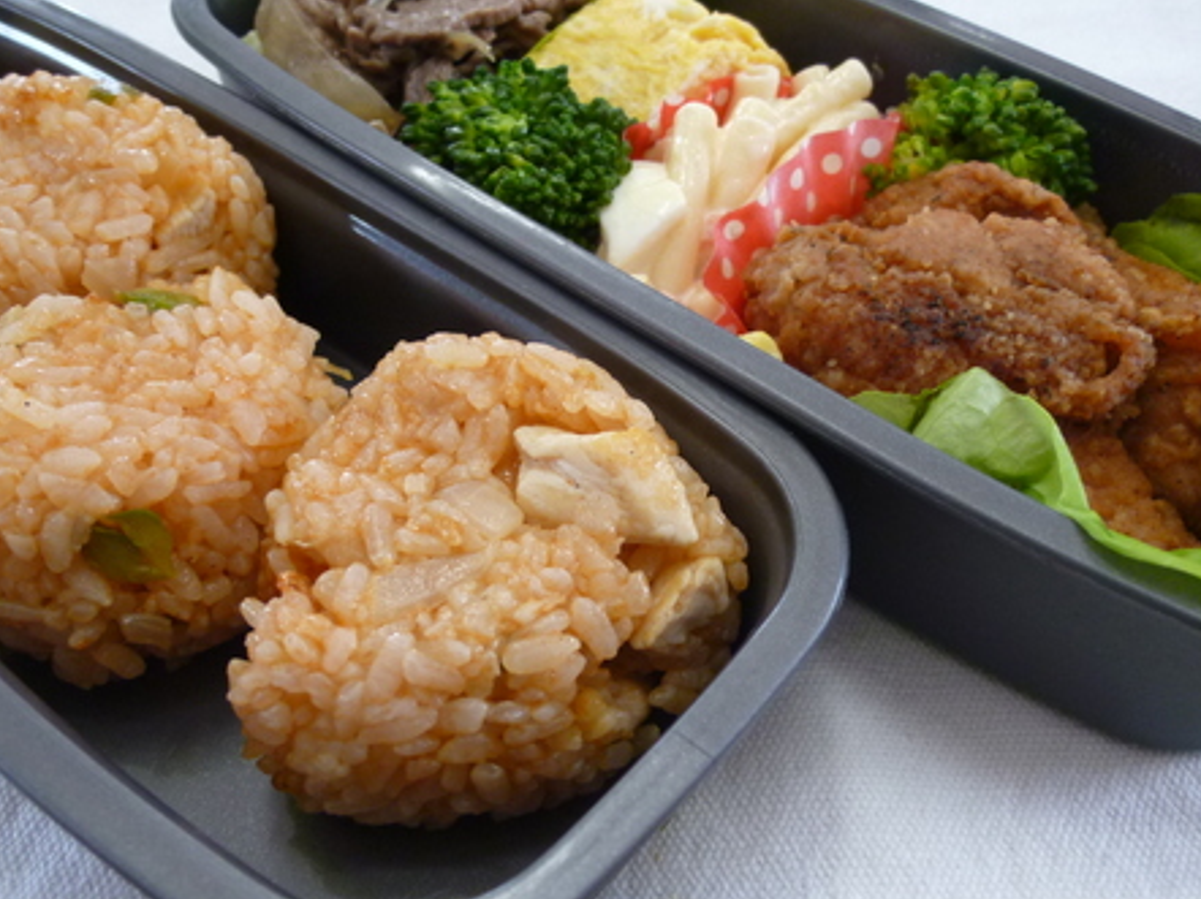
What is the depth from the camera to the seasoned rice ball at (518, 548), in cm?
14.3
